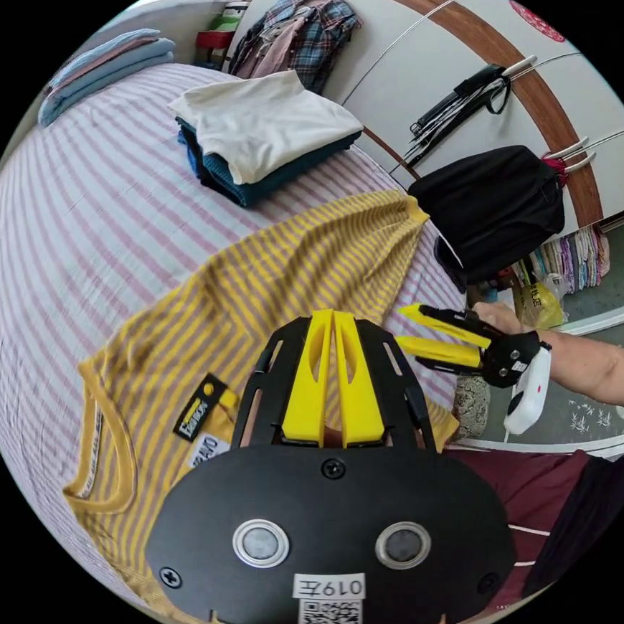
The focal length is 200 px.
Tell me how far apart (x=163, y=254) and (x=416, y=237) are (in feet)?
1.21

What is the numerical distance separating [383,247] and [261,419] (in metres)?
0.28

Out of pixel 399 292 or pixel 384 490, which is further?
pixel 399 292

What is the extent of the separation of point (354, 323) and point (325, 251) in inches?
6.21

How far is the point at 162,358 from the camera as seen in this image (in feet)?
0.53

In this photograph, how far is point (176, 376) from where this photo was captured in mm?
163

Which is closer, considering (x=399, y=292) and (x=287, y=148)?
(x=287, y=148)

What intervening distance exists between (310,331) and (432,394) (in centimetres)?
29.8

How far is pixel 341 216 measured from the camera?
25.5 cm

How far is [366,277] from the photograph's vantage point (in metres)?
0.26

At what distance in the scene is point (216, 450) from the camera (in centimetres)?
15.9

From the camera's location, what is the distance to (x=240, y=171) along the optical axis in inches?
6.69

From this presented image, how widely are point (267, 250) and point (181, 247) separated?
0.315 feet

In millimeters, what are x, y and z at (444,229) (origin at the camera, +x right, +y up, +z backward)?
(553, 353, -695)

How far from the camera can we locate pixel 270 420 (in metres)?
0.06

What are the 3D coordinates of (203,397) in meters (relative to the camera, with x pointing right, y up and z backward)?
(-0.104, -0.080, -0.166)

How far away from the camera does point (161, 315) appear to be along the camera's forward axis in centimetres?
16.5

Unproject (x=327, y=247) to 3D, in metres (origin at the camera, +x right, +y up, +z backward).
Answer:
(0.019, 0.080, -0.245)

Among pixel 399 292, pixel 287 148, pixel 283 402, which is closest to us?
pixel 283 402

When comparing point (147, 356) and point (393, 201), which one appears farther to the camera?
point (393, 201)

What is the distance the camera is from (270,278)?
0.21 metres

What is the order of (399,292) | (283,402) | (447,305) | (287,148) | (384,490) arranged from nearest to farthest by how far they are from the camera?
1. (384,490)
2. (283,402)
3. (287,148)
4. (399,292)
5. (447,305)

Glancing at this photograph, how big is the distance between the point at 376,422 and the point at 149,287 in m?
0.22
